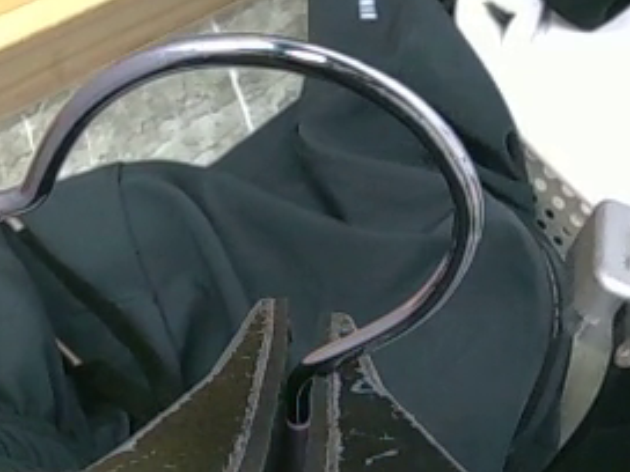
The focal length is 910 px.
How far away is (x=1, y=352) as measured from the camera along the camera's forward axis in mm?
287

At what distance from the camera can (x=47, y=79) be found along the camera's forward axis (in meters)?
0.422

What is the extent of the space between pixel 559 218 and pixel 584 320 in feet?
0.539

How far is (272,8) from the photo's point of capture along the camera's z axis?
0.501 meters

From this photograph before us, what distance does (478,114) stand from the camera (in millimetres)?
373

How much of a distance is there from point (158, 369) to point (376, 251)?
92 mm

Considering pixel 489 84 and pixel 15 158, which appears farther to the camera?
pixel 15 158

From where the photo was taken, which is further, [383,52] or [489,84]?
[383,52]

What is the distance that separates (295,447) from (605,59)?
0.408m

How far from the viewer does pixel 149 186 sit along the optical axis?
358 millimetres

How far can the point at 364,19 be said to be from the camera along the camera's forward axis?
0.417 m

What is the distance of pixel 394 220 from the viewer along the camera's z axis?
1.184ft

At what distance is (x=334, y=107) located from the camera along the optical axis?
1.293 feet

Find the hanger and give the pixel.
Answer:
(469, 204)

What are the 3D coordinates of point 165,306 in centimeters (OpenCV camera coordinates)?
(-5.3, 2.5, 32.7)

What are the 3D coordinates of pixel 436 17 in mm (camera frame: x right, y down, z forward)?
(53, -95, 392)

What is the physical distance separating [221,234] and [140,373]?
62 millimetres
